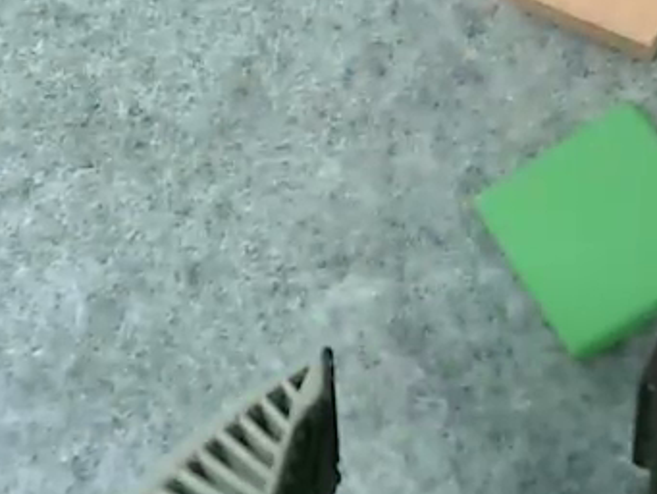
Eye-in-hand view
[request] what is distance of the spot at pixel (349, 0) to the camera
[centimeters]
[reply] Around 17.7 centimeters.
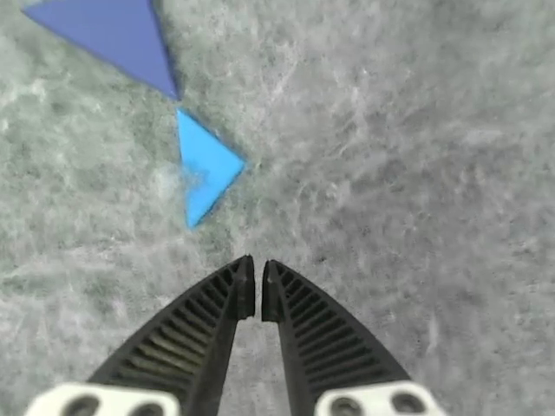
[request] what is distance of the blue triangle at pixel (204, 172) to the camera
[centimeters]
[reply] Around 15.5 centimeters.
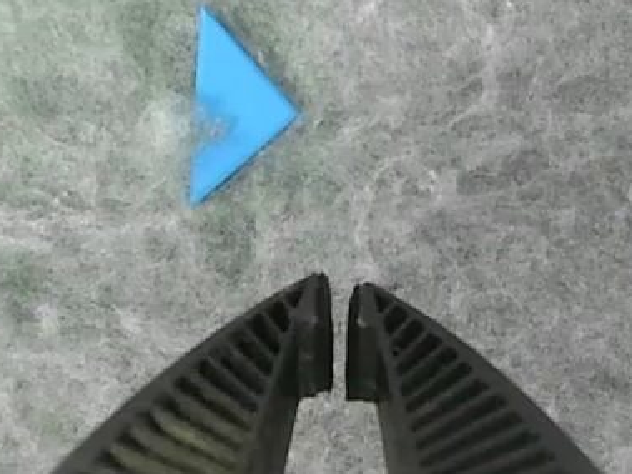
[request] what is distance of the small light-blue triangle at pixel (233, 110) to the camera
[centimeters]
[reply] Around 18.3 centimeters.
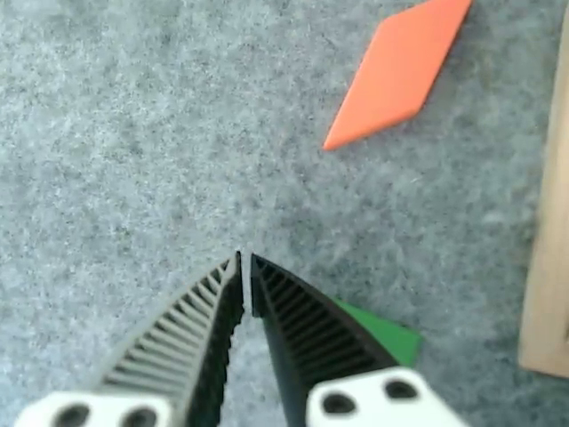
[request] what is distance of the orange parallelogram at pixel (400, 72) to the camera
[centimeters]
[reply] Around 13.4 centimeters.
